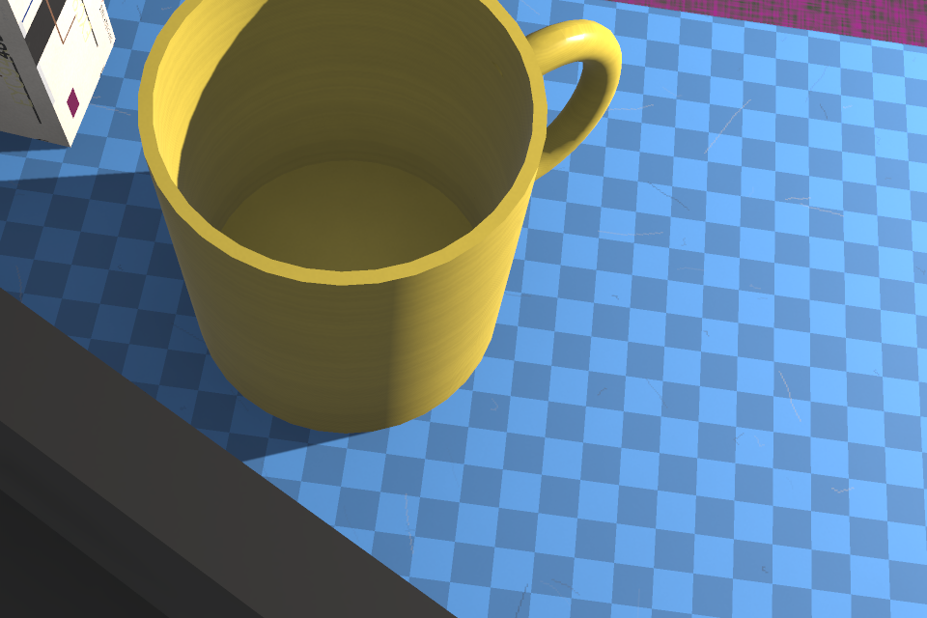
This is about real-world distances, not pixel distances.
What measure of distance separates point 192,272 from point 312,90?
7.3cm

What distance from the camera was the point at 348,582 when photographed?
134 mm

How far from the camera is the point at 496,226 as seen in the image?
0.24m

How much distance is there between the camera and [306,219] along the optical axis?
338 millimetres

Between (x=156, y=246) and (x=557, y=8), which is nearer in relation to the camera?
(x=156, y=246)

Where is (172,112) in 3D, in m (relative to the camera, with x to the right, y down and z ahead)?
(-0.065, -0.044, 0.264)

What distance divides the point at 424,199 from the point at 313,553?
0.22 metres

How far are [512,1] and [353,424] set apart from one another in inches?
6.05

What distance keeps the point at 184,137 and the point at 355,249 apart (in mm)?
71

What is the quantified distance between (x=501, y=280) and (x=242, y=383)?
0.08 meters

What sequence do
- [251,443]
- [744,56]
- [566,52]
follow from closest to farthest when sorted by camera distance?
[566,52] → [251,443] → [744,56]

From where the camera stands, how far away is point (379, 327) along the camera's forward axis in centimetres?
25.2

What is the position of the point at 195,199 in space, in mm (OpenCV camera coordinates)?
(-69, -28, 301)

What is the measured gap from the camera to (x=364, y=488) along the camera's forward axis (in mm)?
312

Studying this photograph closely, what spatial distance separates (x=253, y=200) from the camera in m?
0.34

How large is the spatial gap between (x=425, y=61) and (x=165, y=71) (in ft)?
0.23

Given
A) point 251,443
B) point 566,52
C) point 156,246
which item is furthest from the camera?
point 156,246

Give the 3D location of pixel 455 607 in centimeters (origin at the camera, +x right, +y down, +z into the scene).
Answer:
(-0.2, 7.7, 30.1)

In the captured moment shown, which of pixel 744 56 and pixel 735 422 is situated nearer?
pixel 735 422

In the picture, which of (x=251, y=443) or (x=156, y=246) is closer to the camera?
(x=251, y=443)

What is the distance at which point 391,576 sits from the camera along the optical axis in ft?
0.44

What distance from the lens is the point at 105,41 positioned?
353 mm

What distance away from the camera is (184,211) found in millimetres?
234
